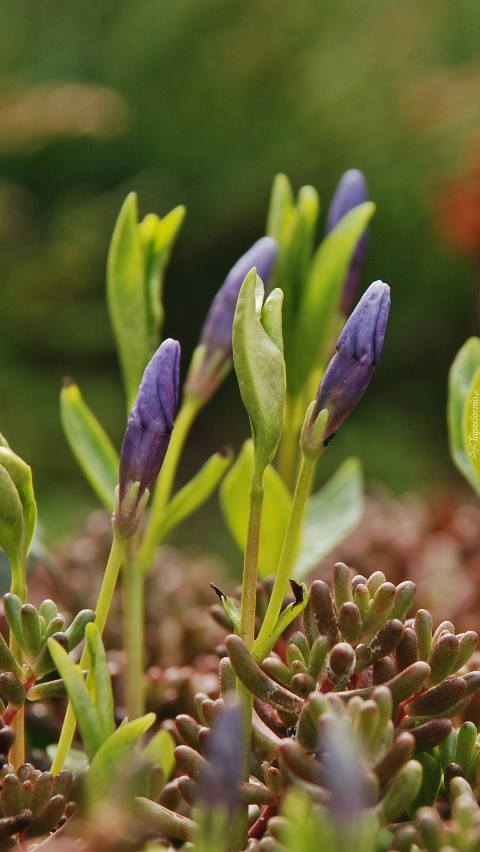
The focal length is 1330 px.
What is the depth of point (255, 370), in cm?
13.1
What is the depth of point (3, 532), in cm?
13.8
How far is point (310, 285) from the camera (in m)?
0.190
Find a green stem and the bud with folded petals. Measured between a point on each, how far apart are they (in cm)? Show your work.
Green stem: at (84, 658), depth ≈ 13.8 cm
Bud with folded petals: at (147, 435), depth ≈ 14.0 cm
Difference across the image ≈ 2.4 cm
Depth difference = 14.0 − 13.8 = 0.2 cm
Straight-line distance = √(difference across the image² + depth difference²) = √(2.4² + 0.2²) = 2.4 cm
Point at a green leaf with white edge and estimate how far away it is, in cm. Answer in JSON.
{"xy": [128, 298], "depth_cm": 18.2}
